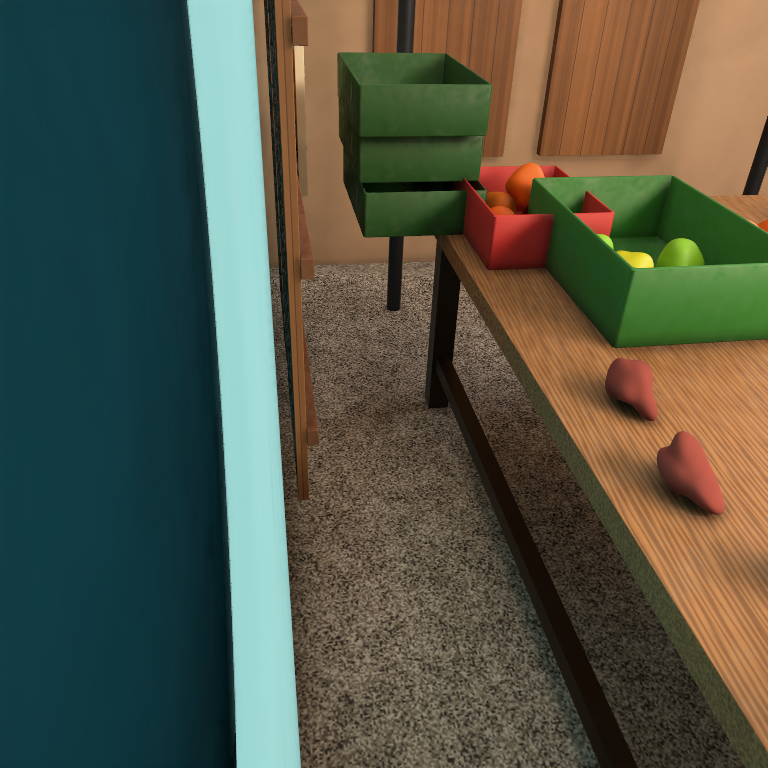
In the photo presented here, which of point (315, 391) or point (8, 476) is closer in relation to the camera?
point (8, 476)

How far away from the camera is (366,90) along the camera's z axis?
1.898 metres

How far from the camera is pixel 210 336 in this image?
66.21 inches

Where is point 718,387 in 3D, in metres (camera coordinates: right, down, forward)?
(0.718, 0.008, 1.494)

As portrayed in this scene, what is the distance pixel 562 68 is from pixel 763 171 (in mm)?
1077

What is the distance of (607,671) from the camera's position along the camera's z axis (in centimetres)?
181.6

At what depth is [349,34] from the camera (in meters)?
3.270

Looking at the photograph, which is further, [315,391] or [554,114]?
[554,114]

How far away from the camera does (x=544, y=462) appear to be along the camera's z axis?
251.7 centimetres

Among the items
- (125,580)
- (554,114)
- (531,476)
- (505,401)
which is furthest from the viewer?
(554,114)

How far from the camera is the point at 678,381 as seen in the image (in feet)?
4.952

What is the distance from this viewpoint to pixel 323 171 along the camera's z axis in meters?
3.603

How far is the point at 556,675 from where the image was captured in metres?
1.801

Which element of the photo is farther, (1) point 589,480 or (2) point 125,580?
(1) point 589,480

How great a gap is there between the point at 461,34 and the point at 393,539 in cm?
244.3

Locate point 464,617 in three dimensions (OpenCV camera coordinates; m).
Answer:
(0.225, 0.652, 1.943)

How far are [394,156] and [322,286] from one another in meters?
1.643

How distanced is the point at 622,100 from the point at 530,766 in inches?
126.33

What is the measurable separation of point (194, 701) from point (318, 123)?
9.864ft

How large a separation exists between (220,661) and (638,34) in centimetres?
343.2

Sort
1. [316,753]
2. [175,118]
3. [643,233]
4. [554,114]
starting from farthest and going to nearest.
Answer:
[554,114] → [643,233] → [316,753] → [175,118]

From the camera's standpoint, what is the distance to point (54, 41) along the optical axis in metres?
0.533

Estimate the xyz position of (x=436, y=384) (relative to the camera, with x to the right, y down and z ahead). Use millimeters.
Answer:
(204, 2, 2712)
